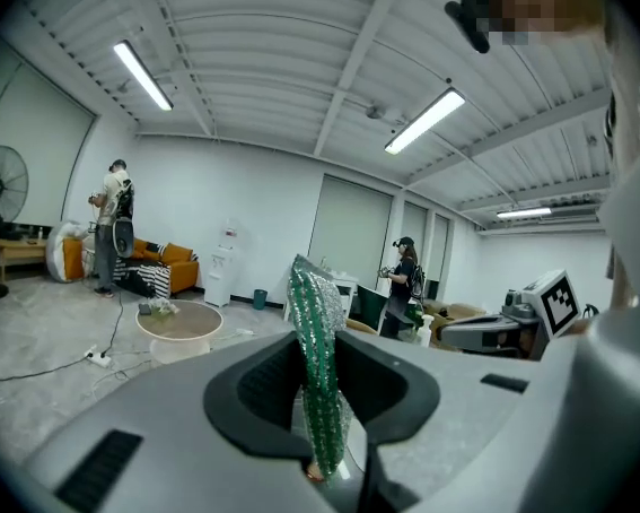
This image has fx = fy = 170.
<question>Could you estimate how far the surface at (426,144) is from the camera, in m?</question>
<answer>2.028 meters.</answer>
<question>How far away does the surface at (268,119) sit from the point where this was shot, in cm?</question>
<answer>212.2 centimeters.</answer>
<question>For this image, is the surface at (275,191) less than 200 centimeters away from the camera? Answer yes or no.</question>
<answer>No.</answer>
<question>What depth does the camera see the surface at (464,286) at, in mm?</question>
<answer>3832 millimeters.</answer>
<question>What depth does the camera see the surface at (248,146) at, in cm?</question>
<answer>262.2 centimeters.</answer>
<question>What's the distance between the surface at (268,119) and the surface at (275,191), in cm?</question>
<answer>119.6 centimeters.</answer>
